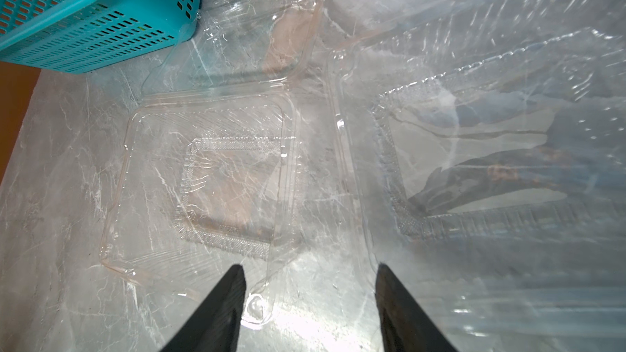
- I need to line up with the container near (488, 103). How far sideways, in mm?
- 118 mm right
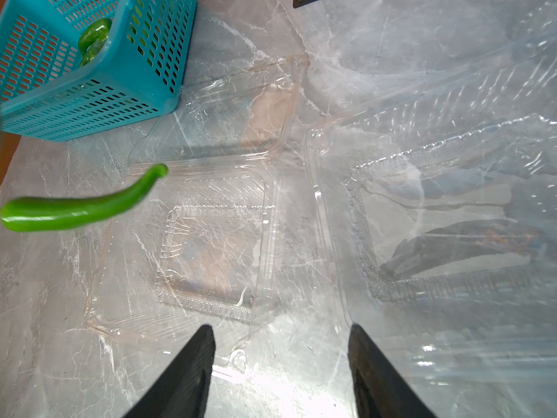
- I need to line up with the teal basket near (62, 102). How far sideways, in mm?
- 250 mm left
